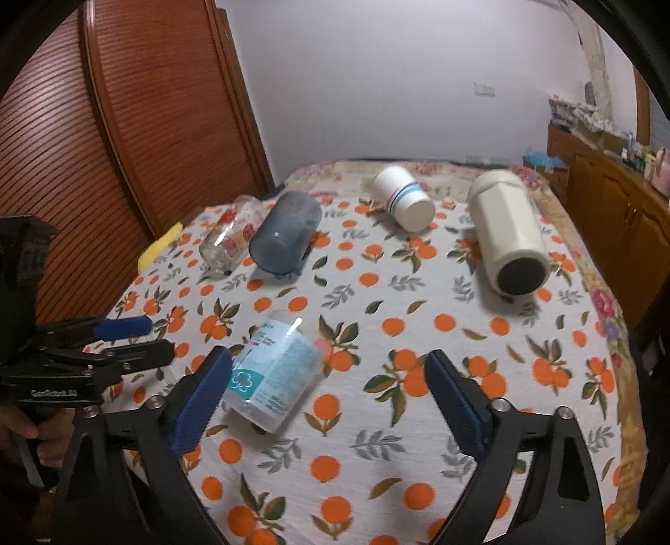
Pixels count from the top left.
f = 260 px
As far as I can tell, the point at (x=311, y=124) is 1938 mm from the camera.
The picture puts the point at (x=203, y=104) at a depth of 847 mm.
Measured from the camera, the point at (x=349, y=136) sits behind the point at (x=161, y=437) by 1878 mm.
The point at (x=161, y=437) and the point at (x=431, y=446) sit about 169 mm from each other.
Between the point at (x=311, y=124) and the point at (x=515, y=387), the distance is 2292 mm.
Out of the point at (x=494, y=319) and the point at (x=431, y=446), the one further from the camera is the point at (x=494, y=319).
Straight-line distance, the point at (x=203, y=104) to the point at (x=494, y=319): 1246 mm.
